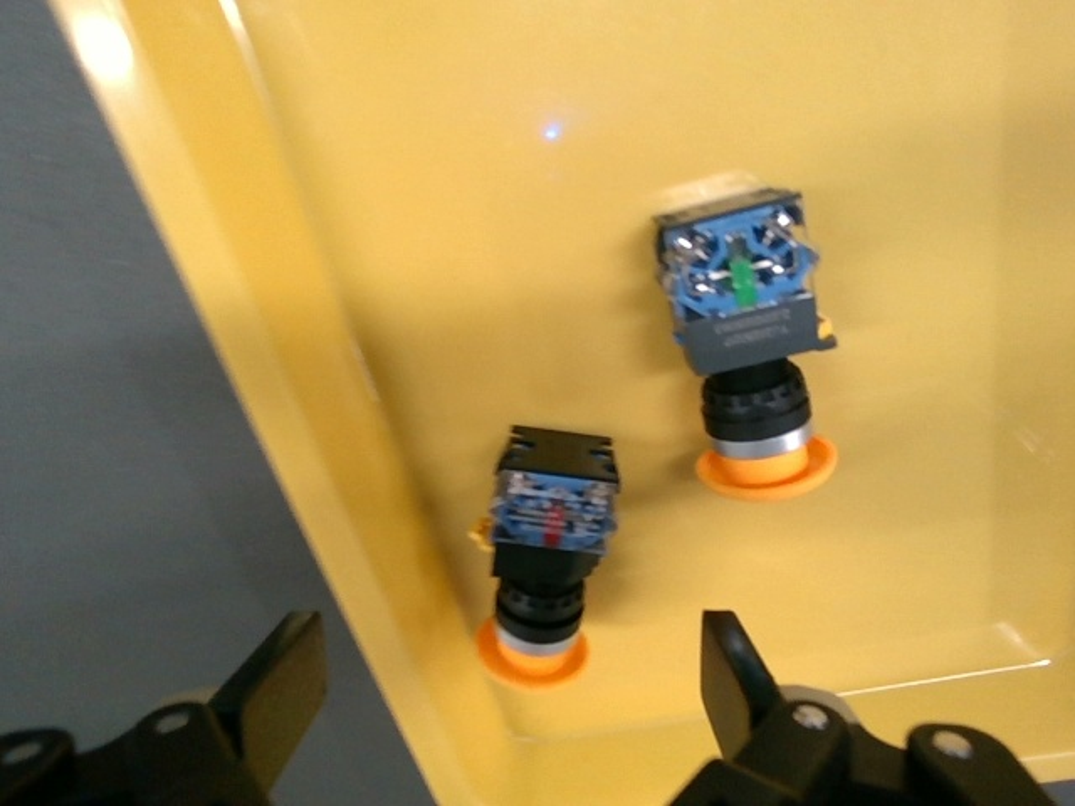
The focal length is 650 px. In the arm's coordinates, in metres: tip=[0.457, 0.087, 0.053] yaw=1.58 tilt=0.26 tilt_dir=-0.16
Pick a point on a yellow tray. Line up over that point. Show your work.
Yellow tray: at (400, 192)
Going straight down, the gripper lands at: (508, 570)
Error right in the picture ≈ -0.029 m
Error up in the picture ≈ 0.105 m
Picture right, in the arm's axes = (cos(yaw), sin(yaw)) = (cos(1.58), sin(1.58)) = (-0.009, 1.000)
Picture up, in the arm's axes = (-sin(yaw), cos(yaw)) = (-1.000, -0.009)
Move = error right × picture right + error up × picture up = -0.029 × (-0.009, 1.000) + 0.105 × (-1.000, -0.009) = (-0.105, -0.030) m
New position = tip + move = (0.457, 0.087) + (-0.105, -0.030) = (0.352, 0.057) m
Length of the move = √((-0.105)² + (-0.030)²) = 0.109 m
Lined up already (within 0.02 m)? 0.109 ≥ 0.02, so no
